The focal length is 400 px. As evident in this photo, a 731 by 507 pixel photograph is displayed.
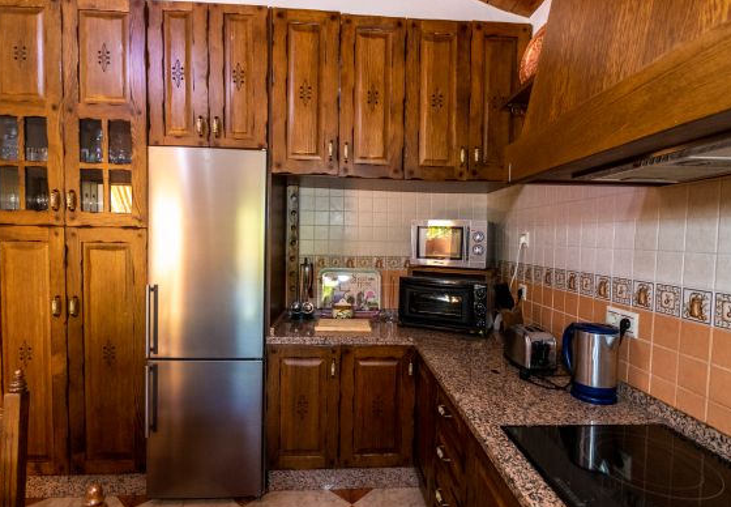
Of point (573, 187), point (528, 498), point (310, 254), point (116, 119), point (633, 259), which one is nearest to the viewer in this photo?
point (528, 498)

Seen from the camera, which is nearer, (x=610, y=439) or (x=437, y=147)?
(x=610, y=439)

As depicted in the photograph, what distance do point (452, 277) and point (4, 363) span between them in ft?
7.82

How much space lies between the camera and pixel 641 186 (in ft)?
4.31

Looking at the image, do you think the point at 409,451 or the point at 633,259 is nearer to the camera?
the point at 633,259

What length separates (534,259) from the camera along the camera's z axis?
6.91ft

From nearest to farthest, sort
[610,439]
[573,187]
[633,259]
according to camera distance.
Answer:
[610,439]
[633,259]
[573,187]

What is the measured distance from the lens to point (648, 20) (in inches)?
28.3

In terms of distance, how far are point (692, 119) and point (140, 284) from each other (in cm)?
227

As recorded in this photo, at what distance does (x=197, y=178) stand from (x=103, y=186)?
1.76ft

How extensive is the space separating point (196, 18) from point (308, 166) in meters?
0.93

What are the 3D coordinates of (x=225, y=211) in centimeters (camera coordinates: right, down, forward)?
(-70, -21, 202)

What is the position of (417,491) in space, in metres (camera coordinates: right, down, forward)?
(0.29, 1.32, 2.23)

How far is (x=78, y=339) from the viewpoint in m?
2.09

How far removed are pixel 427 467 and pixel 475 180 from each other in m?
1.50

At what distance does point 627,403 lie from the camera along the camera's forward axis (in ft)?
4.46

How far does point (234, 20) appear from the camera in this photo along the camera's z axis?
6.79ft

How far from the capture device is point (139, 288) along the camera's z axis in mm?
2095

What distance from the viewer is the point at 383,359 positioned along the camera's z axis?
7.09ft

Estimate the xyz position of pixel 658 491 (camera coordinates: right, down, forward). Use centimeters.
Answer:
(66, 53, 90)

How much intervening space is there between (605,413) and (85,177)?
2.56 meters

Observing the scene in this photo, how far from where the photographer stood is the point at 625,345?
4.65ft

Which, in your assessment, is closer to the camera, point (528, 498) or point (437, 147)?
point (528, 498)
